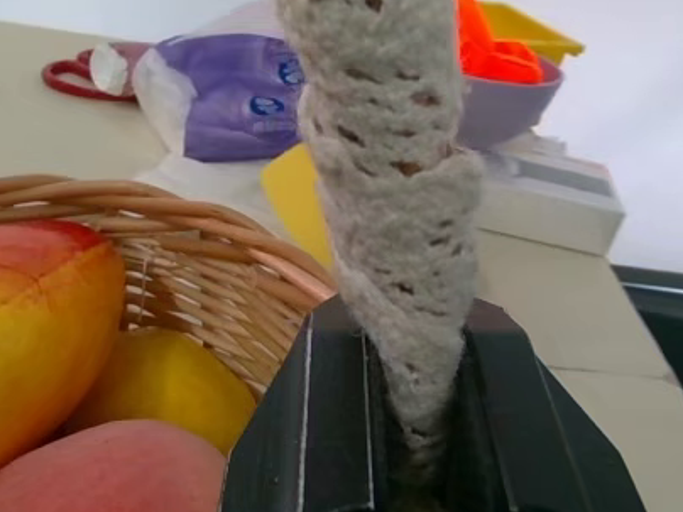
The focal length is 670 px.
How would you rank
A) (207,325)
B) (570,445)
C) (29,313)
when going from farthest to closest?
(207,325) → (29,313) → (570,445)

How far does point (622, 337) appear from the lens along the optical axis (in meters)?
0.385

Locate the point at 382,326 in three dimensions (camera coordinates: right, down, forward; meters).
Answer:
(0.004, 0.007, 0.069)

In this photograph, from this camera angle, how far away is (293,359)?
0.069 metres

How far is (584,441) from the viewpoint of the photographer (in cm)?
6.2

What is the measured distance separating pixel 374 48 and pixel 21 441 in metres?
0.134

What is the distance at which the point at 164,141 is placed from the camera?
0.454 meters

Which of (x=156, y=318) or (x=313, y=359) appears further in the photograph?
(x=156, y=318)

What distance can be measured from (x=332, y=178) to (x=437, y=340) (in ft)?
0.065

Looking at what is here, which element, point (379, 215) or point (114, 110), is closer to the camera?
point (379, 215)

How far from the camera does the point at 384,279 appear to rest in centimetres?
6.8

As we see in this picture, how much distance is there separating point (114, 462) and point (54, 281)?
0.170 feet

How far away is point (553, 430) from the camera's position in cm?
6.3

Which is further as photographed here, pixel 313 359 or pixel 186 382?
pixel 186 382

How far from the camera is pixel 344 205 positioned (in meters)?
0.067

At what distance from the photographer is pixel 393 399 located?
70 millimetres

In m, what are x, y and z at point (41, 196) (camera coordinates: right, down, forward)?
(-0.090, -0.018, 0.200)

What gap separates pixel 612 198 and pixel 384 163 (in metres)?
0.450

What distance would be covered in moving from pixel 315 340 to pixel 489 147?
416mm

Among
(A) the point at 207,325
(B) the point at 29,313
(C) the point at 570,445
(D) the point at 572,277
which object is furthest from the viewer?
(D) the point at 572,277

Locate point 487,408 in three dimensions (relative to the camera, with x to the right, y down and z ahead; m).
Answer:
(0.014, 0.015, 0.064)

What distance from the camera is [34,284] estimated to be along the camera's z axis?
0.161m
